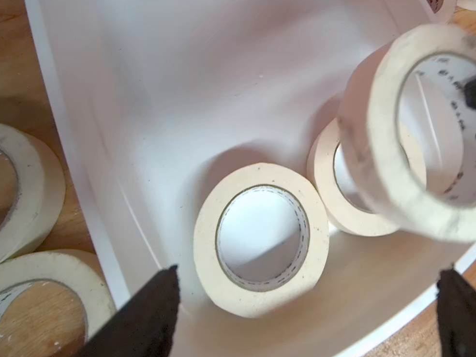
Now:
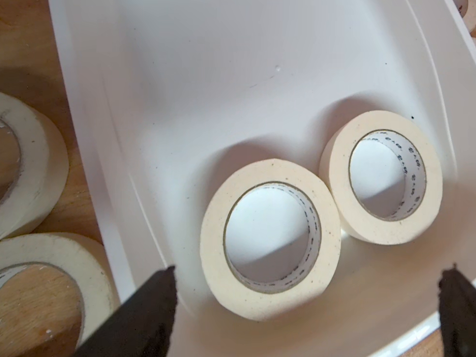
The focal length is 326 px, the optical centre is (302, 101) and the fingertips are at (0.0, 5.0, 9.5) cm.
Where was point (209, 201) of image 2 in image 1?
[200, 207]
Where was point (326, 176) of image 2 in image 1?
[312, 176]
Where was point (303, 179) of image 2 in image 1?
[289, 180]
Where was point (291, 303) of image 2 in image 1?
[284, 298]
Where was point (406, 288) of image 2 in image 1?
[395, 276]
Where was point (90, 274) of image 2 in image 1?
[90, 286]
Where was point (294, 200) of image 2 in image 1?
[283, 200]
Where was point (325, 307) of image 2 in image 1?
[318, 301]
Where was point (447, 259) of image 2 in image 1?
[433, 246]
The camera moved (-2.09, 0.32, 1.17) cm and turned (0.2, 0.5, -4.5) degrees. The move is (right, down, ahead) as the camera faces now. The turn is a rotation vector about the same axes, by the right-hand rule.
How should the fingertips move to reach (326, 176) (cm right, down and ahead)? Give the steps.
Same point in image 1: (312, 176)
Lens distortion: small
Corrected for the turn = (312, 176) rotated by (-0.2, -0.5, 4.5) degrees = (303, 178)
Disparity in x = 303 − 326 = -23 px
Pixels from centre = 303 − 302 = 1 px
Depth = (focal length × move right − pixels from centre × move ahead) ÷ disparity = (326 × (-2.09) − 1 × 1.17) ÷ (-23) = (-681.34 − 1.17) ÷ (-23) = -682.51 ÷ (-23) = 29.7 cm
Right of the camera ≈ 2.3 cm
Down from the camera ≈ 6.4 cm
Offset = (right, down, depth) − fingertips = (2.3, 6.4, 29.7) − (0.0, 5.0, 9.5) = (2.3, 1.4, 20.2) cm
Between the fingers? no
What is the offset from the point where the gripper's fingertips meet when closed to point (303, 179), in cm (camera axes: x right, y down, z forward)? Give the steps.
Same point in image 1: (289, 180)
Lens distortion: small
Corrected for the turn = (289, 180) rotated by (-0.2, -0.5, 4.5) degrees = (280, 180)
Disparity in x = 280 − 303 = -23 px
Pixels from centre = 280 − 302 = -22 px
Depth = (focal length × move right − pixels from centre × move ahead) ÷ disparity = (326 × (-2.09) − (-22) × 1.17) ÷ (-23) = (-681.34 − (-25.74)) ÷ (-23) = -655.6 ÷ (-23) = 28.5 cm
Right of the camera ≈ 0.1 cm
Down from the camera ≈ 6.4 cm
Offset = (right, down, depth) − fingertips = (0.1, 6.4, 28.5) − (0.0, 5.0, 9.5) = (0.1, 1.4, 19.0) cm
Between the fingers? no
